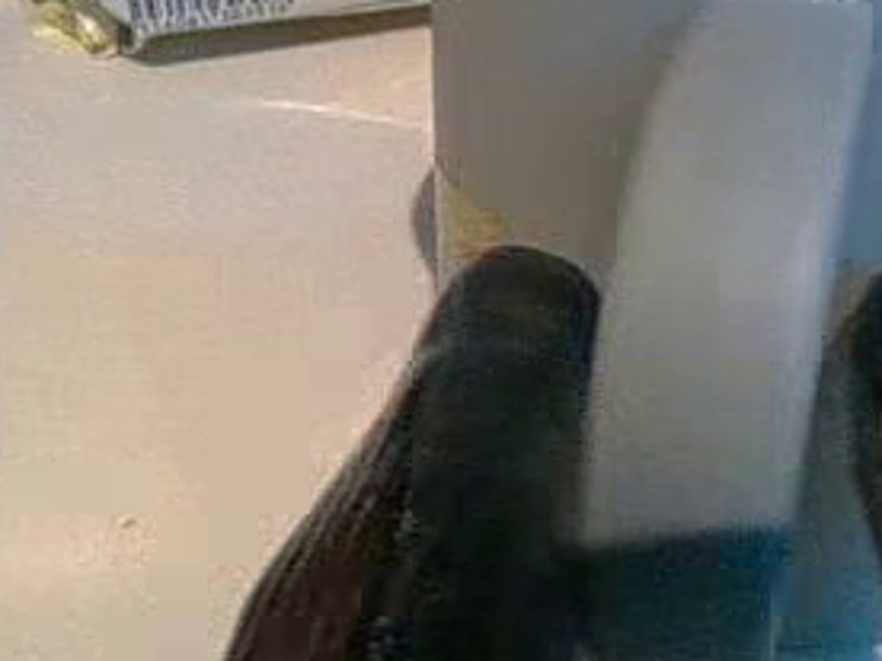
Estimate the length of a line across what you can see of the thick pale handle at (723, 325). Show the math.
Physical span ≈ 1.2 cm
Edges: (606, 307), (824, 341)
Apparent span = √((824 - 606)² + (341 - 307)²) = 221 px
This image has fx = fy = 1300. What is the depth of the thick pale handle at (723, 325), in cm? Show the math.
Distance from the camera = focal length × physical span / apparent span = 1300 × 1.2 / 221 = 7.1 cm
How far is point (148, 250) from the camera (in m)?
0.176
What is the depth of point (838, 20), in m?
0.091
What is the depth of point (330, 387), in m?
0.153
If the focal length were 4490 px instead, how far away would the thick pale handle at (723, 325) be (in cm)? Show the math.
Distance from the camera = focal length × physical span / apparent span = 4490 × 1.2 / 221 = 24.4 cm
